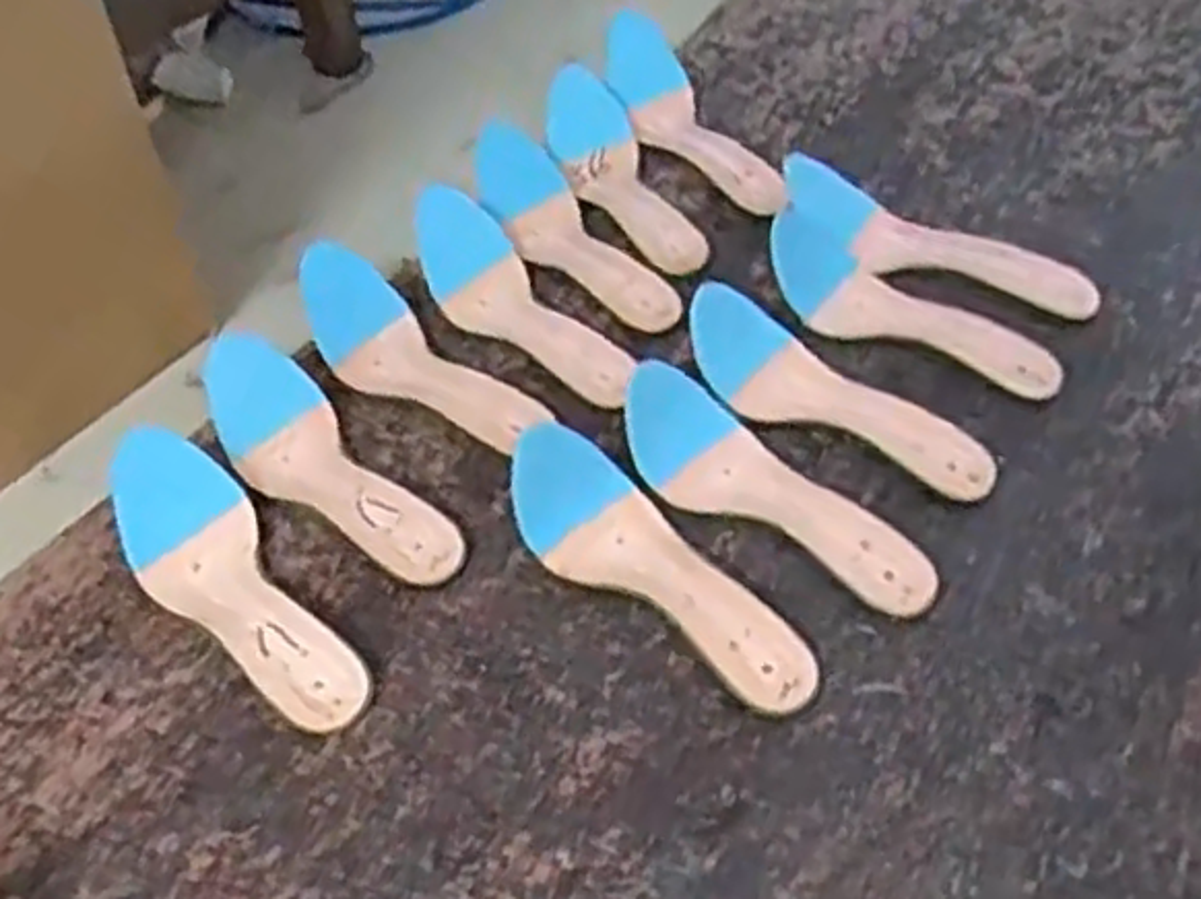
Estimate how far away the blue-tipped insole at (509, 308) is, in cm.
84.9
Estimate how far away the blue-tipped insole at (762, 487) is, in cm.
71.8
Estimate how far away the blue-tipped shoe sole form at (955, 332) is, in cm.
82.4
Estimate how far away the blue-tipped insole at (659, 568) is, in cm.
67.4
